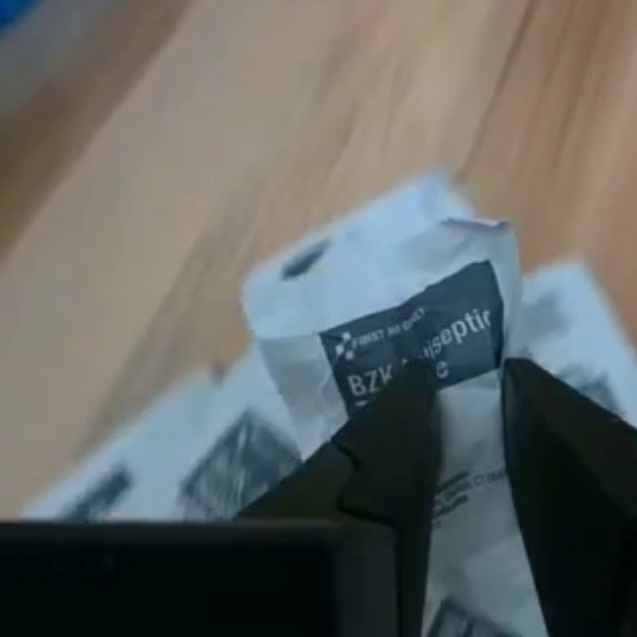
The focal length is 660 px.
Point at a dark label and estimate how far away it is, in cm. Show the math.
Location: (441, 330)
Opposite edges: (335, 375), (502, 308)
Size in the image = sqrt((502 - 335)^2 + (375 - 308)^2) = 180 px
Physical size ≈ 3.2 cm
Distance = focal length * physical size / size in the image = 660 * 3.2 / 180 = 11.7 cm
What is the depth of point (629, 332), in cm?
14.7
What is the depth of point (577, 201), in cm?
16.4
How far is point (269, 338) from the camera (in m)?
0.117
